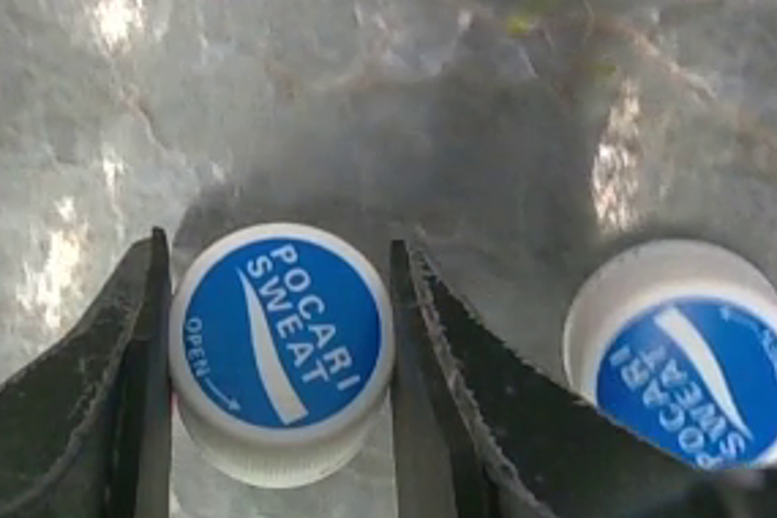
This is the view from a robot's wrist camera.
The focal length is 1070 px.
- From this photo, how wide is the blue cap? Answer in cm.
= 2.2
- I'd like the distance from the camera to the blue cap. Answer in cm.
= 12.6
